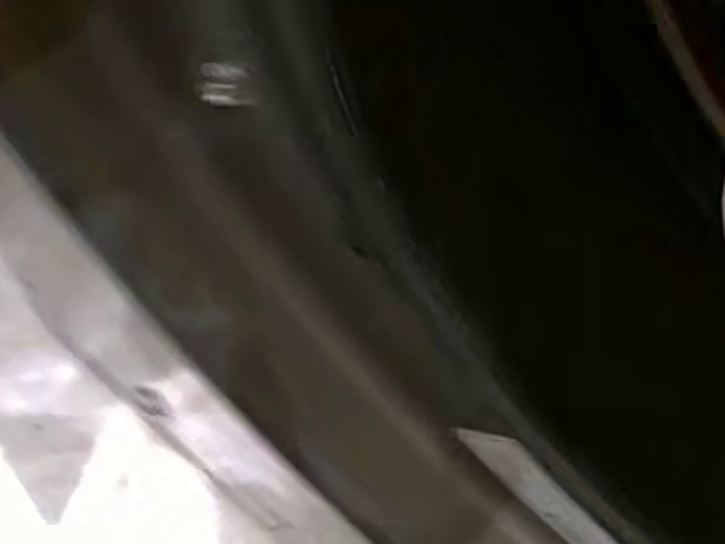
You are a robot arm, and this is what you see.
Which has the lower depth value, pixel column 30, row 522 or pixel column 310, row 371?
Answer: Pixel column 310, row 371
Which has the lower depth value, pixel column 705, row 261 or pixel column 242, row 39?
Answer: Pixel column 242, row 39
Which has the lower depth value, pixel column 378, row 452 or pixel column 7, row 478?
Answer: Pixel column 378, row 452
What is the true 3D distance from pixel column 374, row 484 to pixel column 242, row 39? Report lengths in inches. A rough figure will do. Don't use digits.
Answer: Seven inches
